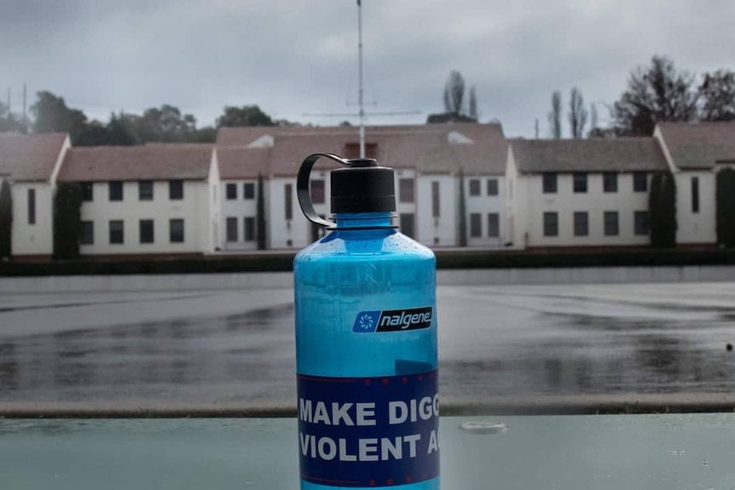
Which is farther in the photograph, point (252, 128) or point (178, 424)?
point (252, 128)

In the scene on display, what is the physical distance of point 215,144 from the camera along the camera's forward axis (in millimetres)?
49844

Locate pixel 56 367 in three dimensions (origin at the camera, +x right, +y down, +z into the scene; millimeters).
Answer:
(-2227, 880, 7785)

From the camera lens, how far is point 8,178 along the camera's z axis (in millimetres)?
31953

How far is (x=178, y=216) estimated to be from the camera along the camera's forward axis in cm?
4097

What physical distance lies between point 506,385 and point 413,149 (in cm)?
4075

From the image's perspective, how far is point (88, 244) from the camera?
37781 millimetres

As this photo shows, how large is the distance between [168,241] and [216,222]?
5224 millimetres

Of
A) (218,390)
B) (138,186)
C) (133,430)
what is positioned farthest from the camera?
(138,186)

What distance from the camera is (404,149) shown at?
47344mm

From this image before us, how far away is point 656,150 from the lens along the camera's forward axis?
44.8m

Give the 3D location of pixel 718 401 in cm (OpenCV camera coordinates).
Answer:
(124, 56, 385)

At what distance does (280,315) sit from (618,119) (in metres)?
40.5

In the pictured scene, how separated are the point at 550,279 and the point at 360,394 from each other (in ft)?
108

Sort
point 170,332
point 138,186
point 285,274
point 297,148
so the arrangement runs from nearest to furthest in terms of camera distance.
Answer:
point 170,332 < point 285,274 < point 138,186 < point 297,148

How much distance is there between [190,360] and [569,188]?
128ft

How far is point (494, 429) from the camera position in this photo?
3459 mm

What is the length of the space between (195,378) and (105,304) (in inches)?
531

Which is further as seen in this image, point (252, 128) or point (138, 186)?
point (252, 128)

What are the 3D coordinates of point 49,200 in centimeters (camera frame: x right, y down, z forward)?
(-1039, -145, 3553)

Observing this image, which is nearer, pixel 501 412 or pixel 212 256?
pixel 501 412

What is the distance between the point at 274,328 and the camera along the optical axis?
12.0m

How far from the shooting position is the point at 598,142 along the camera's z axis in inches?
1873
